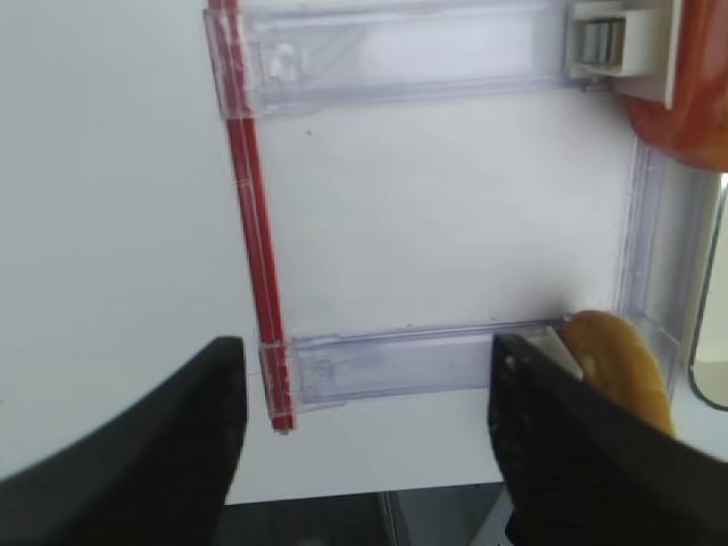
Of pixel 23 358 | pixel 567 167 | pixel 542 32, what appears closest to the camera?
pixel 542 32

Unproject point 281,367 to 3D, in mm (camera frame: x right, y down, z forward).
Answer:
(-40, 57, 263)

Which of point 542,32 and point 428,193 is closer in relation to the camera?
point 542,32

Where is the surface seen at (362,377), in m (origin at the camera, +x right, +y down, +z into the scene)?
(-0.002, 0.063, 0.269)

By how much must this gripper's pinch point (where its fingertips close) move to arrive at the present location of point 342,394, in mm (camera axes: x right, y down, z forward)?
(-12, 44, 151)

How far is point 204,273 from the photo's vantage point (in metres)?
0.242

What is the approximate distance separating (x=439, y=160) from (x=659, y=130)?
0.079 metres

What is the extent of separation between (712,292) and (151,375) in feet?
0.865

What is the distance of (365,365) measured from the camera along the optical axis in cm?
26.6

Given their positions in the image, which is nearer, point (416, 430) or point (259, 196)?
point (259, 196)

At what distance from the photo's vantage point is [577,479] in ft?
0.256

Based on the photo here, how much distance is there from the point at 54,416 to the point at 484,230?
22.0 centimetres

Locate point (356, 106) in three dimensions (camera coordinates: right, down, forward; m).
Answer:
(-0.003, -0.055, 0.218)

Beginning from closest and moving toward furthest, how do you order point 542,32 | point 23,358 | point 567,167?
point 542,32, point 567,167, point 23,358

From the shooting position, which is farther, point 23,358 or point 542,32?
point 23,358

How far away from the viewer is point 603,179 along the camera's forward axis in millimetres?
236

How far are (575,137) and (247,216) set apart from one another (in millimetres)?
139

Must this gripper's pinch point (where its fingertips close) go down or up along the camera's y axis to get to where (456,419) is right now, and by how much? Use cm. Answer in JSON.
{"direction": "down", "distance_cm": 5.9}

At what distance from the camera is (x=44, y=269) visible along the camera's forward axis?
0.778 feet

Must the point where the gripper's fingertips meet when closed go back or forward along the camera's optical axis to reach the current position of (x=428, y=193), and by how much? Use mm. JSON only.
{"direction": "forward", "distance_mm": 113}

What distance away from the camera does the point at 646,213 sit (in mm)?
244

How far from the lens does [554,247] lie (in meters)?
0.248

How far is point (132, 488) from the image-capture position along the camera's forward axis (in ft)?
0.217

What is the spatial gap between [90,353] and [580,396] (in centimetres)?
23.0

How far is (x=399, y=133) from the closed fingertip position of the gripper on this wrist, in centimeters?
12.7

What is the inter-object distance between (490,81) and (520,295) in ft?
0.320

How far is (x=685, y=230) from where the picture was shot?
24.5cm
